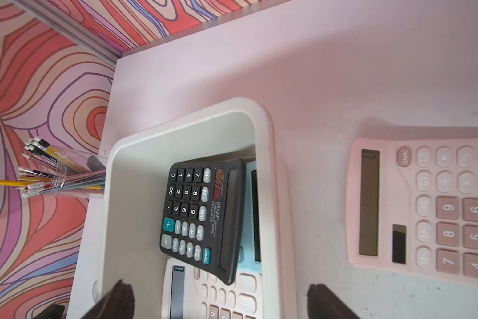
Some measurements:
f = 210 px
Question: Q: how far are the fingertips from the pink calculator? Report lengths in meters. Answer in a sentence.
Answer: The pink calculator is located 0.224 m from the end effector's fingertips.

